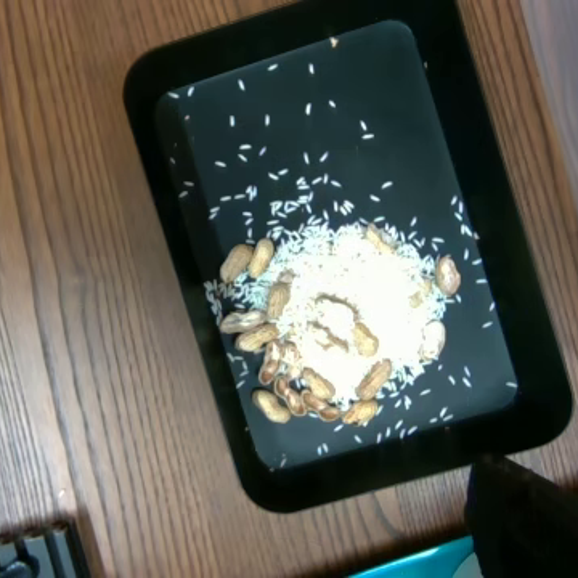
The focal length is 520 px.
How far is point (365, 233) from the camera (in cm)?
31.7
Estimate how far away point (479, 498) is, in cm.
9.2
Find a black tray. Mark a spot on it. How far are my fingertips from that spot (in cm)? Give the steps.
Where the fingertips would meet: pixel (216, 475), depth ≈ 9.5 cm
Black tray: pixel (506, 416), depth ≈ 31.5 cm
Forward = object depth - fingertip depth = 31.5 - 9.5 = 22.0 cm
Right of the fingertips ≈ 17.4 cm
Down from the fingertips ≈ 4.3 cm
Distance = √(forward² + right² + down²) = √(22.0² + 17.4² + 4.3²) = 28.4 cm
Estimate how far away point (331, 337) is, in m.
0.310
